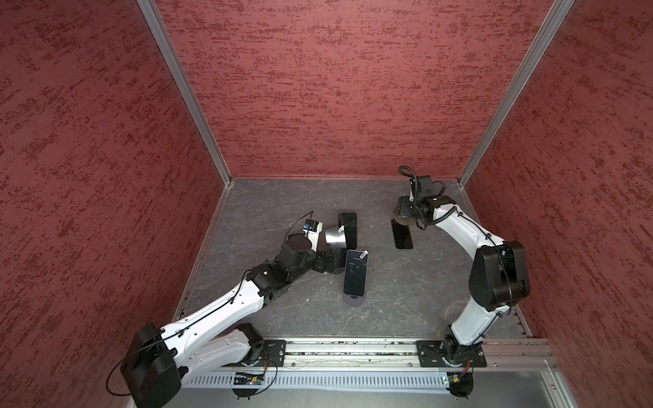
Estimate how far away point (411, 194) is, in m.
0.766
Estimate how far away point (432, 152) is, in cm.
114.2
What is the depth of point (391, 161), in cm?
118.0
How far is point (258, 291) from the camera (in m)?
0.530
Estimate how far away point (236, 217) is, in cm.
109.2
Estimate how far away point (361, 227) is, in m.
1.059
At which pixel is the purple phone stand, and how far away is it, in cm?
(354, 300), 86.0 cm
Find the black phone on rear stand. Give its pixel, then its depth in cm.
(350, 220), 93.8 cm
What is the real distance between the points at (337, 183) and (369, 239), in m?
0.344
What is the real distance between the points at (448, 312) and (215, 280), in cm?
83.3
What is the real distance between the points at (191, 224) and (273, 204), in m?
0.335
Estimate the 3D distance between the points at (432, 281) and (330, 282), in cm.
37.6
